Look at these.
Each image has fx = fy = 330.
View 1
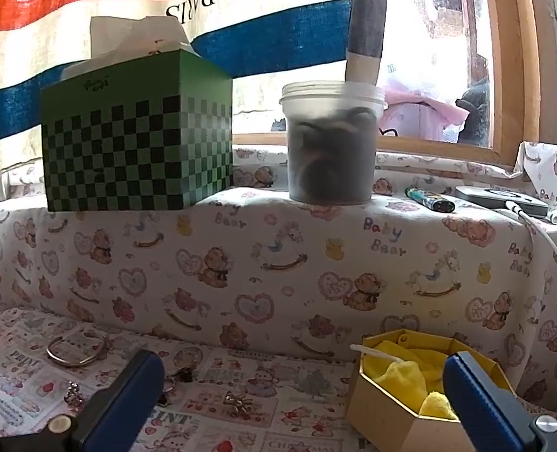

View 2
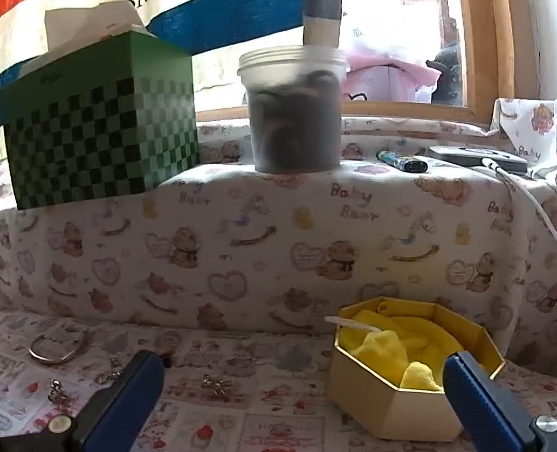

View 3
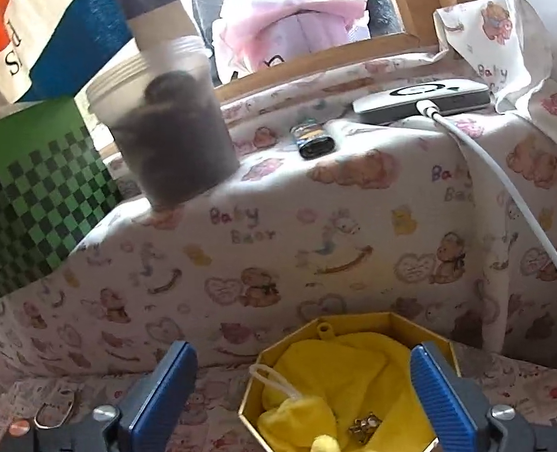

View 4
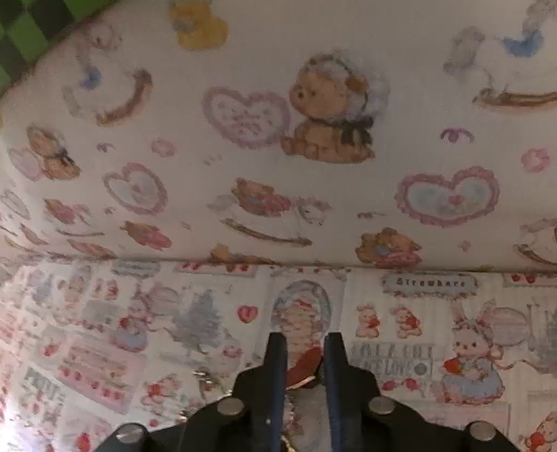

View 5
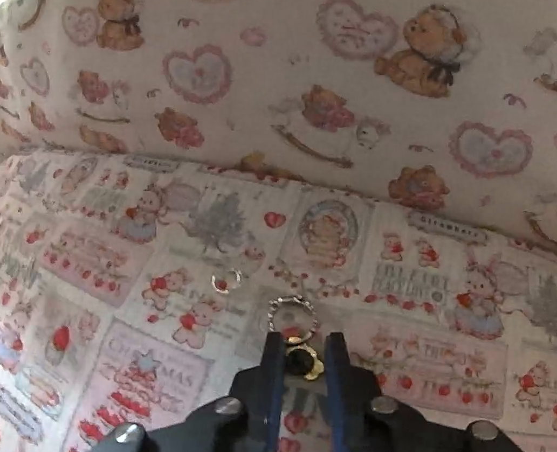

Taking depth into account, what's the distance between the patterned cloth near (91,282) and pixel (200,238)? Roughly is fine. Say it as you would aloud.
Six centimetres.

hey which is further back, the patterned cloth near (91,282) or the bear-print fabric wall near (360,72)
The patterned cloth.

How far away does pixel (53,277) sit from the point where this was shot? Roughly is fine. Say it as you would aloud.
Fifteen centimetres.

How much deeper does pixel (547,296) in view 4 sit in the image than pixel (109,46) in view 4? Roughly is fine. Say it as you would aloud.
Three centimetres.

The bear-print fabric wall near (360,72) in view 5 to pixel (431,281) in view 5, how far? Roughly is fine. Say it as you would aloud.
Ten centimetres.

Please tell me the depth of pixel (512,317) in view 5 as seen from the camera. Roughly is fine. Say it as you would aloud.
Twelve centimetres.

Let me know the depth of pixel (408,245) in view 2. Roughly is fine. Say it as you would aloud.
Twenty-five centimetres.

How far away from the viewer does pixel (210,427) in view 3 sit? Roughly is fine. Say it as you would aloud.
Twenty-one centimetres.

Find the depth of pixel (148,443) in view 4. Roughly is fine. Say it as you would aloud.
Six centimetres.

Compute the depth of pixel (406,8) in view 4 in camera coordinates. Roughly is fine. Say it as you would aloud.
Six centimetres.

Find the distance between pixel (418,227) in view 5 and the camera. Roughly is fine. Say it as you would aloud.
Fifteen centimetres.

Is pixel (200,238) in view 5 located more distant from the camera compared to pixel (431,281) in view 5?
Yes.

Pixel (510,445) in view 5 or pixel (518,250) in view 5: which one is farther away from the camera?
Pixel (518,250) in view 5.

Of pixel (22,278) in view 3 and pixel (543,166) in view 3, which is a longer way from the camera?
Pixel (22,278) in view 3.

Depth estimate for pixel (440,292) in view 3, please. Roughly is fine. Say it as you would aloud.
Twenty-one centimetres.

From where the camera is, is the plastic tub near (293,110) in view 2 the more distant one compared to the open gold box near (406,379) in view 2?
Yes.

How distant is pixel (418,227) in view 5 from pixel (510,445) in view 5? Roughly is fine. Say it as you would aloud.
Twelve centimetres.

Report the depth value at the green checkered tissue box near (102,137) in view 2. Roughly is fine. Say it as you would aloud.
Twenty-four centimetres.

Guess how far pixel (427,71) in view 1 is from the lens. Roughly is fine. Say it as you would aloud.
Forty-one centimetres.

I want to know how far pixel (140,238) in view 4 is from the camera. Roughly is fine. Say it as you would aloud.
Eighteen centimetres.

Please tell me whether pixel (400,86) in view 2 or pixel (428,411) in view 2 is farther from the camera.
Pixel (400,86) in view 2.

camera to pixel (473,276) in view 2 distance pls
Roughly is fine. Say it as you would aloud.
Twenty-five centimetres.

